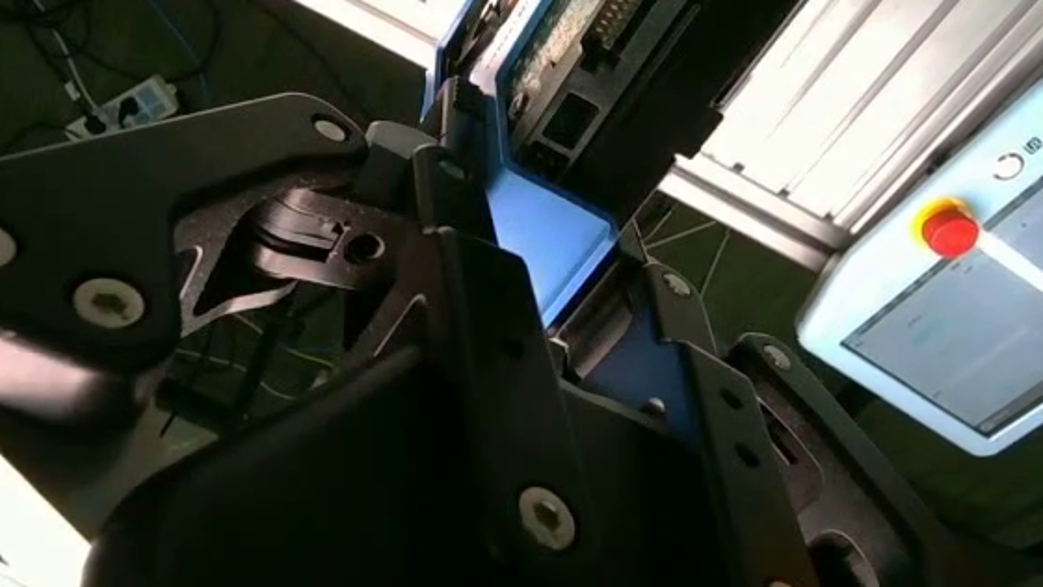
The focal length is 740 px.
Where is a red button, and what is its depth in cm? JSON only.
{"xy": [949, 233], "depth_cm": 45.2}
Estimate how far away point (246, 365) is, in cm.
166.3
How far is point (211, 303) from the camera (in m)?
0.100
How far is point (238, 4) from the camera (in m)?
1.297
